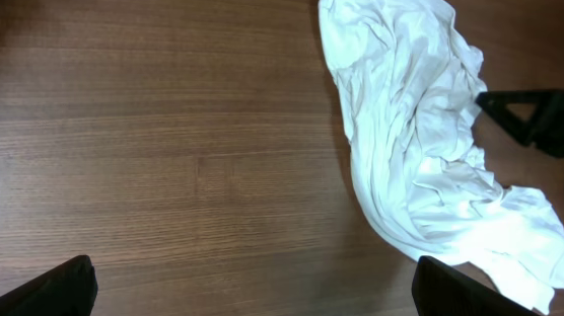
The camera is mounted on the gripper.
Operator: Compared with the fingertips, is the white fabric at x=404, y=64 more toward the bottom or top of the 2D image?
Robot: top
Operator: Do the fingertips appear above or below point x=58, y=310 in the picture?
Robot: above
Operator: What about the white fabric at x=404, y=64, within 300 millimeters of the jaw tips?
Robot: no
